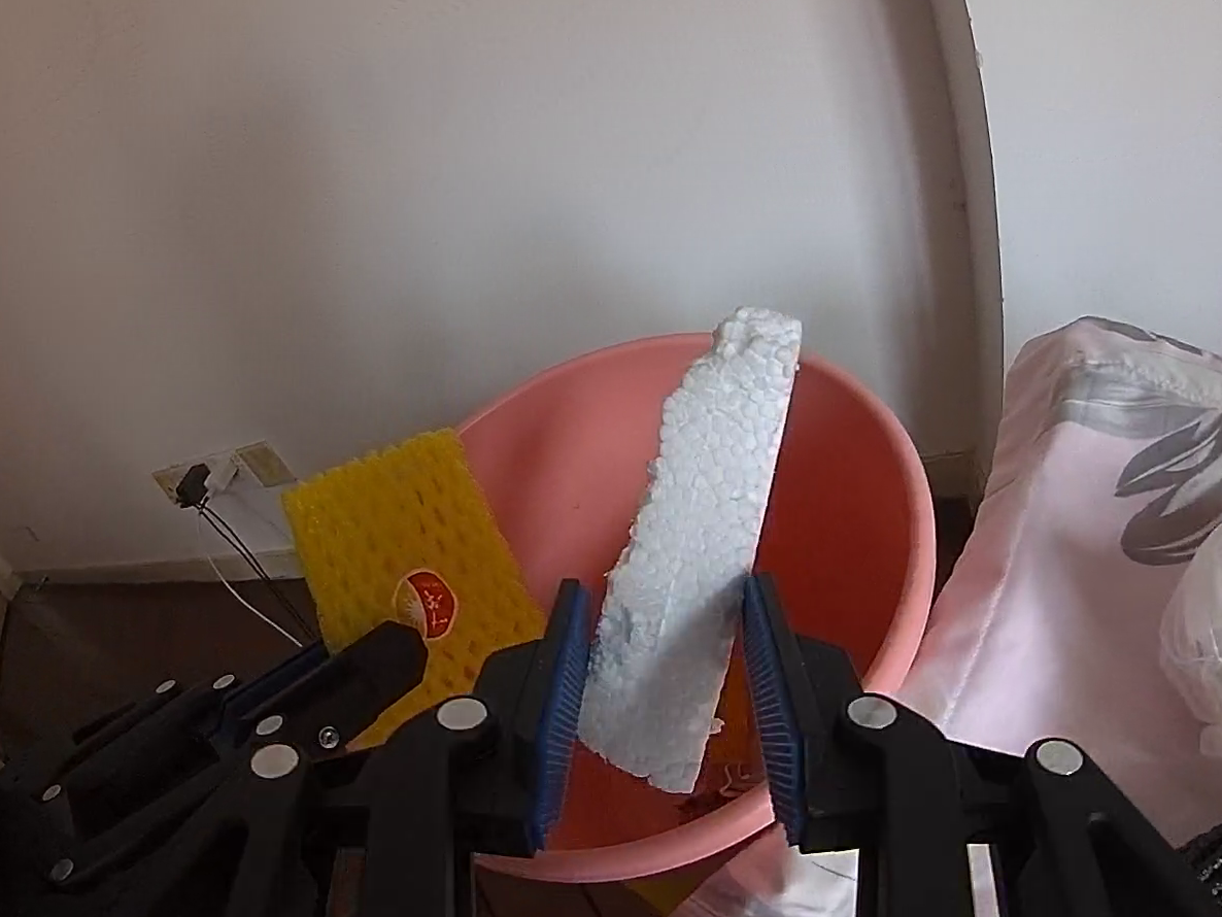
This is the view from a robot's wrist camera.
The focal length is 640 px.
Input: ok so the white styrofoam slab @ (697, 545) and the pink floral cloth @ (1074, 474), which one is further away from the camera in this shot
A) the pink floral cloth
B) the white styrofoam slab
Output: A)
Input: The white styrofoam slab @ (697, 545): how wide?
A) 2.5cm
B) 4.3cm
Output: A)
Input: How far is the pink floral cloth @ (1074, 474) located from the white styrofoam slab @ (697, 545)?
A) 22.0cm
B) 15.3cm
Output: B)
